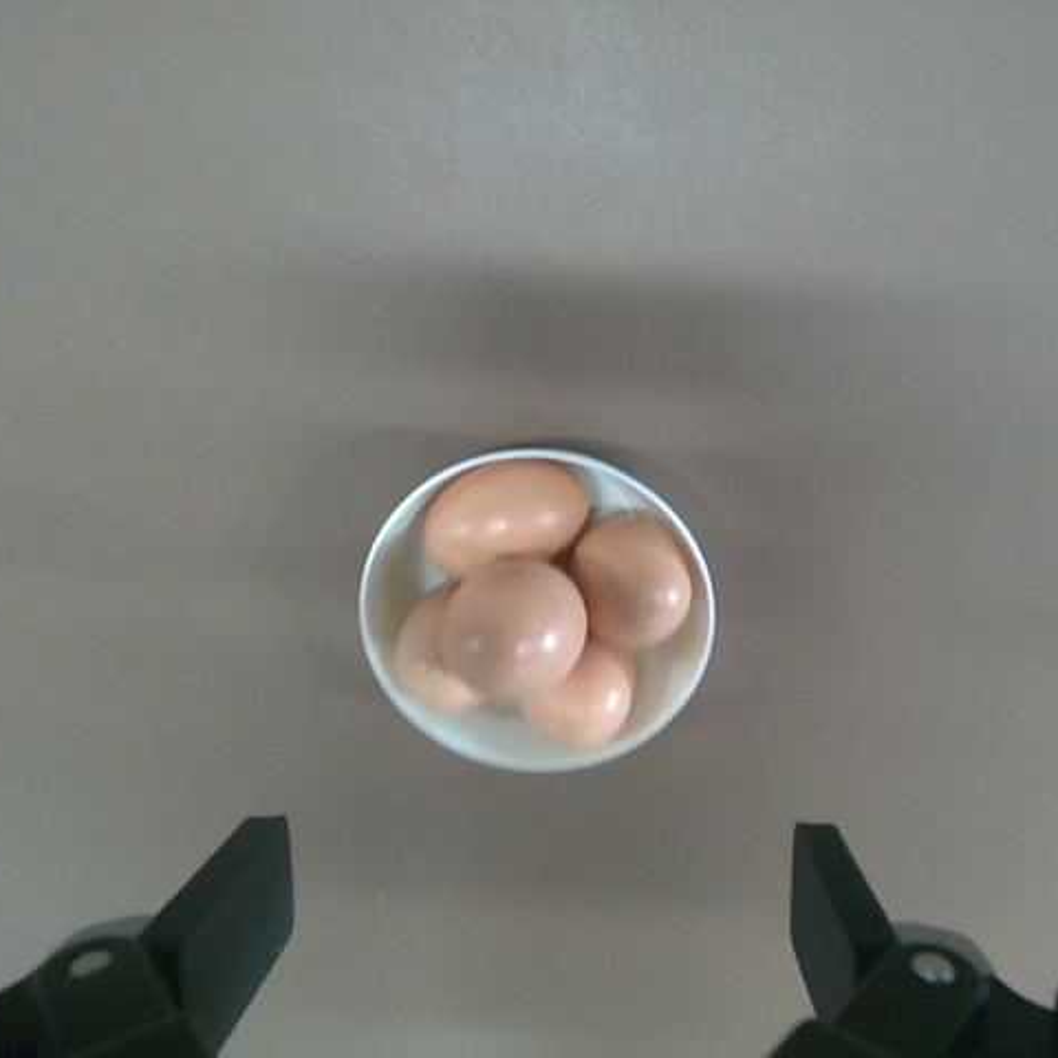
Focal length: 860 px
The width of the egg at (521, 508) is 0.03 m.
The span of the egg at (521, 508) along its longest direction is 0.05 m.
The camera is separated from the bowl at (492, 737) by 0.31 m.
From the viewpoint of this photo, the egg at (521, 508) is 0.28 m away.
